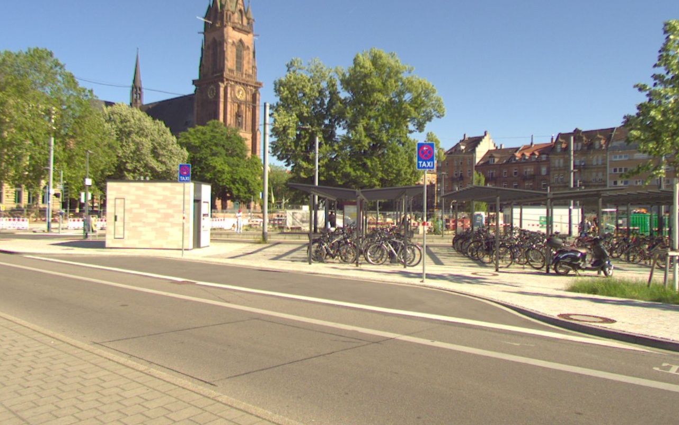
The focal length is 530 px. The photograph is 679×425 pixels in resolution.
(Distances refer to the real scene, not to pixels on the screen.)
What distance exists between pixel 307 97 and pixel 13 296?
56.0 m

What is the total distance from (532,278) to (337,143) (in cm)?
5098

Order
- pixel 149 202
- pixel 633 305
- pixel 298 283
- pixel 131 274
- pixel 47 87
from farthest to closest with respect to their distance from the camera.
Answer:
pixel 47 87 > pixel 149 202 > pixel 131 274 > pixel 298 283 > pixel 633 305

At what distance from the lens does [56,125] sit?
203 ft

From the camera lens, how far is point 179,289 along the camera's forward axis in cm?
1110

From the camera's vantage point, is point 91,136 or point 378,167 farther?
point 91,136

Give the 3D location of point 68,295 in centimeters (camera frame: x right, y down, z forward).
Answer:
(-504, 150, 969)

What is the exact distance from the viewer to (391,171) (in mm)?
57527

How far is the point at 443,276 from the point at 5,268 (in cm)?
1237

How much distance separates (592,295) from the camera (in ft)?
38.5

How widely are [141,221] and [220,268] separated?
8204 millimetres

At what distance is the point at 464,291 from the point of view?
11.0 m

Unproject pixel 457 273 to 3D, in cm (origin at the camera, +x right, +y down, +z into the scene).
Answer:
(347, 175, 1579)

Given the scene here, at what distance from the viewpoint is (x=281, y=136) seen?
2389 inches

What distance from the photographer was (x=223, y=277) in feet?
43.6

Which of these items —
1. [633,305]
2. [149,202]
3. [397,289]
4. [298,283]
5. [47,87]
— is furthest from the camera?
[47,87]

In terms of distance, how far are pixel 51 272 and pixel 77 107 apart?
5461cm

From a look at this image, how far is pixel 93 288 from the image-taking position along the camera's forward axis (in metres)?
10.8

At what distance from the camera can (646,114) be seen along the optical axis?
1227 cm

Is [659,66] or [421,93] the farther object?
[421,93]

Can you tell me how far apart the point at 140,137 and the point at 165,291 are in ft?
221

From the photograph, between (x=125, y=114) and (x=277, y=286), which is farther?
(x=125, y=114)

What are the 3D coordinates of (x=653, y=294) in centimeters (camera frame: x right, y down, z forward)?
(642, 163, 1112)
